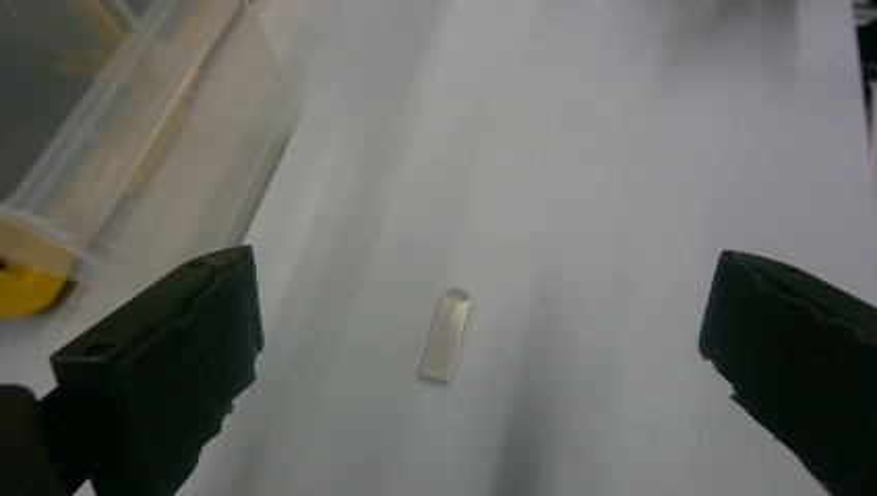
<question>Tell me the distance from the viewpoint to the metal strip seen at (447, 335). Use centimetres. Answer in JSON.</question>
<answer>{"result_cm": 18.5}</answer>
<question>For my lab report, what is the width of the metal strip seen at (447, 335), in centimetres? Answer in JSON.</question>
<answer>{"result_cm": 1.4}</answer>
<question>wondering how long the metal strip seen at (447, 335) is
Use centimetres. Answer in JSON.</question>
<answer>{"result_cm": 3.9}</answer>
